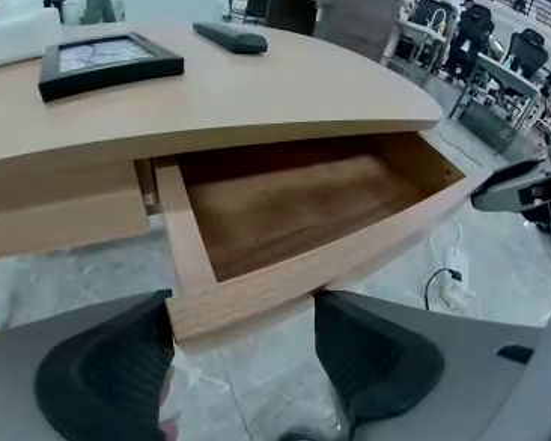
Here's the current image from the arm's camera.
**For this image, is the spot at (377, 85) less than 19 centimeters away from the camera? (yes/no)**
no

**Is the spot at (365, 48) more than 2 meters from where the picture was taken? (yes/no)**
no

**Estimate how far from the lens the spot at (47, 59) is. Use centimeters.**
10.6 centimeters.

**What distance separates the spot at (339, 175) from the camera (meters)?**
Its depth is about 0.209 meters.

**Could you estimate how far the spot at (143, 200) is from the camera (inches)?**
7.3 inches from the camera.

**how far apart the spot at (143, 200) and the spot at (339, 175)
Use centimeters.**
Estimated: 18.2 centimeters.

